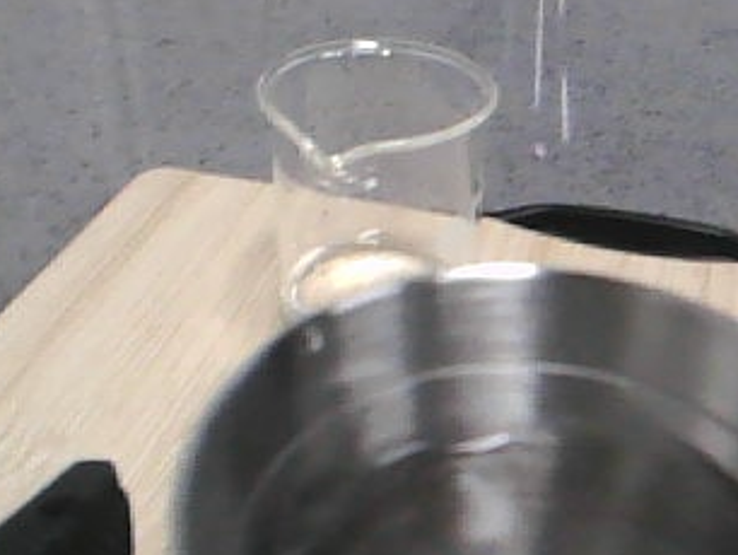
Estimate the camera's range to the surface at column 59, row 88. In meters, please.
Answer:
About 0.43 m from the camera.
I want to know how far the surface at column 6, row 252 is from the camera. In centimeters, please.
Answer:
Around 34 cm.
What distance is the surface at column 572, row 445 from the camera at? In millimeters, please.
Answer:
That's 118 mm.
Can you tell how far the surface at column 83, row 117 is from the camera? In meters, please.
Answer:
0.41 m from the camera.
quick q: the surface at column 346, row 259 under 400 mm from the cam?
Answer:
Yep.
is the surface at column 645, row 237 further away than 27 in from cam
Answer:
Nope.
